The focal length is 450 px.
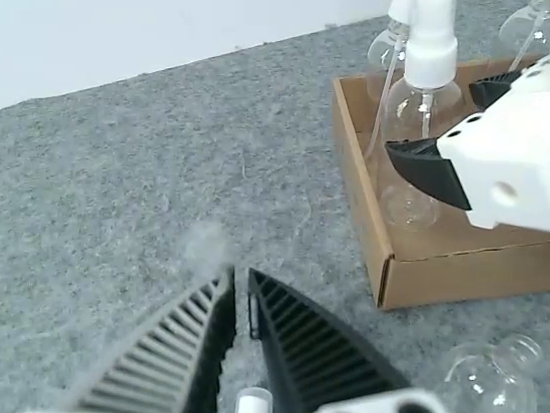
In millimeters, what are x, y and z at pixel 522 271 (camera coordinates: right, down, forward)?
(124, 32, 226)

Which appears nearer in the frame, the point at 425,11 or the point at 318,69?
the point at 425,11

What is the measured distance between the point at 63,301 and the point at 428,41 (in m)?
0.248

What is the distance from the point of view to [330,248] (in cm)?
28.2

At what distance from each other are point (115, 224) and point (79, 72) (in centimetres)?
19.1

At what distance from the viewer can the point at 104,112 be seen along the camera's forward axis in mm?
407

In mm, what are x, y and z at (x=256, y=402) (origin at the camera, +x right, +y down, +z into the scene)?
(-8, 92, 215)

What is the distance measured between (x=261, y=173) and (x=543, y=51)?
0.194m

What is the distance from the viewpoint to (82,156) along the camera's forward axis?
370 millimetres

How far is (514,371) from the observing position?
0.731ft

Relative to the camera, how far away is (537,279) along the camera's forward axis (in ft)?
0.766

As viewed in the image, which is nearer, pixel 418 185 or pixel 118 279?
pixel 418 185

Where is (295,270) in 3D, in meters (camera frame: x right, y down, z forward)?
(0.012, 0.039, 0.275)

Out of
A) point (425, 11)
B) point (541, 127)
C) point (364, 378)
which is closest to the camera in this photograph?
point (364, 378)

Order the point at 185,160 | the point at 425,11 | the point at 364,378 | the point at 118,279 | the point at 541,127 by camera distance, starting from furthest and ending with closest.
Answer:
the point at 185,160
the point at 118,279
the point at 425,11
the point at 541,127
the point at 364,378

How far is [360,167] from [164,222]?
14.1 cm

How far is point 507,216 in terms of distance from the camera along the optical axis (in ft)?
0.539

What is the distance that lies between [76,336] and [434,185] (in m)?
0.211

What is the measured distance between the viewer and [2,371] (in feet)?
0.826

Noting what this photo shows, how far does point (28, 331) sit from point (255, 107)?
0.774ft

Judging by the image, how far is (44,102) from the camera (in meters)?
0.427

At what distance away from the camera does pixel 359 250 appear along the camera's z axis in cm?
27.9

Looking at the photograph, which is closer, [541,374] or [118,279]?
[541,374]
